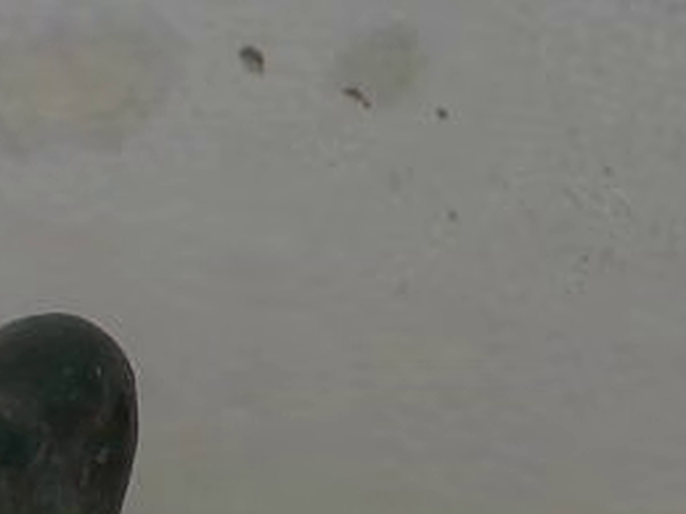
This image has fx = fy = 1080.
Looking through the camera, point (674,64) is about 31.5 cm away.
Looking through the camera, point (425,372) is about 36.5 cm away.
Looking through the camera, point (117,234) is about 36.9 cm away.
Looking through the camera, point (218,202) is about 35.9 cm away.
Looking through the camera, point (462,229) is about 34.5 cm away.
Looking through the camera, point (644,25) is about 31.3 cm away.
